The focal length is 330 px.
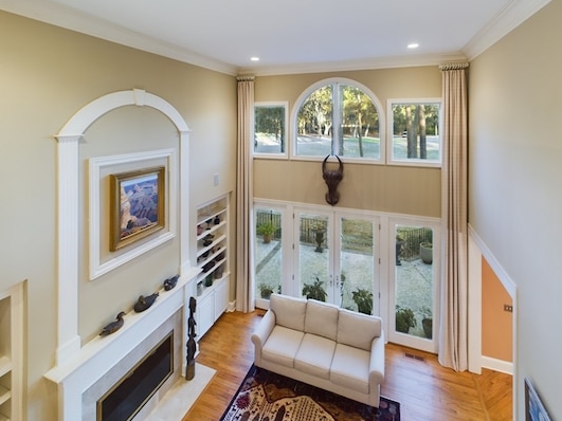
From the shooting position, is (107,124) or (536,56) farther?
(107,124)

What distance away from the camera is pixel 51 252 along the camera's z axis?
9.26ft

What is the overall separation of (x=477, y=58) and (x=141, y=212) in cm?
438

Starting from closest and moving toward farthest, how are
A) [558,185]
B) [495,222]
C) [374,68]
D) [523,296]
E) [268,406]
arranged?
[558,185], [523,296], [495,222], [268,406], [374,68]

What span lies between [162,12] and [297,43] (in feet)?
5.31

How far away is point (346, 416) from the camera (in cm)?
385

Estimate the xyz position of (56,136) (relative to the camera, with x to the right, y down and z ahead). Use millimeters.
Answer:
(-1839, -599, 2805)

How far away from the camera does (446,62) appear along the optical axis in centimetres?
446

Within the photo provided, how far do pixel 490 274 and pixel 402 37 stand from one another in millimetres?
3397

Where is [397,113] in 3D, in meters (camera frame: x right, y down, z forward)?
(1.79, -1.47, 5.00)

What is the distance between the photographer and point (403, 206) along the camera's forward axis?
5.03 m

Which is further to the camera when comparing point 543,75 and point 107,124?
point 107,124

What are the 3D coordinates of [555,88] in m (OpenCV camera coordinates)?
(1.73, -0.77, 2.03)

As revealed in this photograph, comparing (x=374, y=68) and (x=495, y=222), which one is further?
(x=374, y=68)

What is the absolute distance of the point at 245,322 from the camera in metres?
5.89

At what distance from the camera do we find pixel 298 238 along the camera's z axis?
5889 millimetres

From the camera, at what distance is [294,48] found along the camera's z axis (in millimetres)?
4195

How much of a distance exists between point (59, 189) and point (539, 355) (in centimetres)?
397

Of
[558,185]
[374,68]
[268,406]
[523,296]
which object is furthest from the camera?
[374,68]

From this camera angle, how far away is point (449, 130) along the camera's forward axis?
4529mm

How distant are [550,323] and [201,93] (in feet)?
15.4

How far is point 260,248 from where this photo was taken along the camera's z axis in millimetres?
6253

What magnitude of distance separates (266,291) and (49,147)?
4444 millimetres
